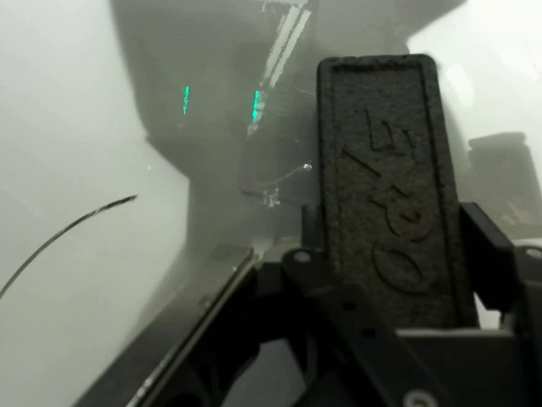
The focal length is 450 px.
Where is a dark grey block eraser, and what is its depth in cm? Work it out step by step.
Position in the image: (388, 186)
Opposite edges: (321, 205), (454, 183)
Size in pixels = √((454 − 321)² + (205 − 183)²) = 135 px
Physical size ≈ 4.9 cm
Depth = focal length × physical size / size in pixels = 450 × 4.9 / 135 = 16.3 cm
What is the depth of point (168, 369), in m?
0.082
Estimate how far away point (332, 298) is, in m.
0.097
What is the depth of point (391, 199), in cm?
16.1
